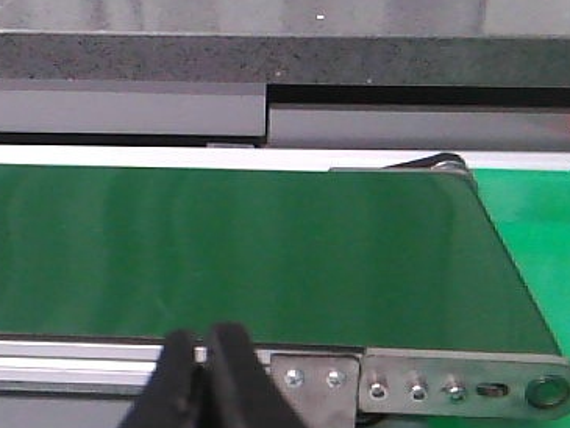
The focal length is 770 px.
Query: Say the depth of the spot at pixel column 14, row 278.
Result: 32.9 cm.
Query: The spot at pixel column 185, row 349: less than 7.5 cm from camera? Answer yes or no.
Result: No.
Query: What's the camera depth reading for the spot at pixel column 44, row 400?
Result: 36.4 cm.
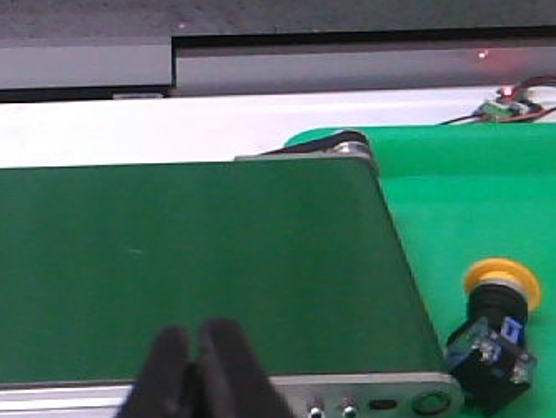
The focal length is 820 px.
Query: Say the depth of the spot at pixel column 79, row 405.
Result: 33.6 cm.
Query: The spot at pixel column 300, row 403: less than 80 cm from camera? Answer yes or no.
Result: Yes.
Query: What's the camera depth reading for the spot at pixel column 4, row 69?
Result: 60.3 cm.
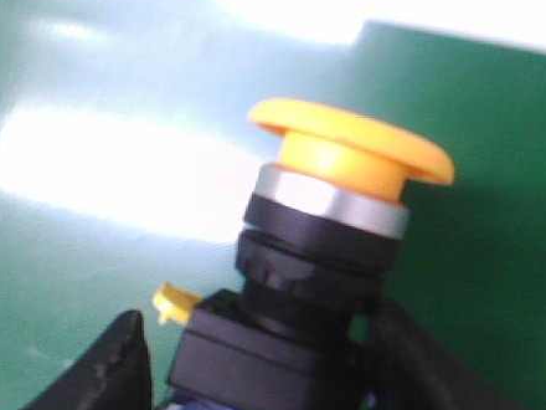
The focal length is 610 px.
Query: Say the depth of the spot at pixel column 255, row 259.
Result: 10.0 cm.
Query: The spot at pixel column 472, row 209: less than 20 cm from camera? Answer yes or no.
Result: Yes.
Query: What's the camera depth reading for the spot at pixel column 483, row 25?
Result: 16.5 cm.
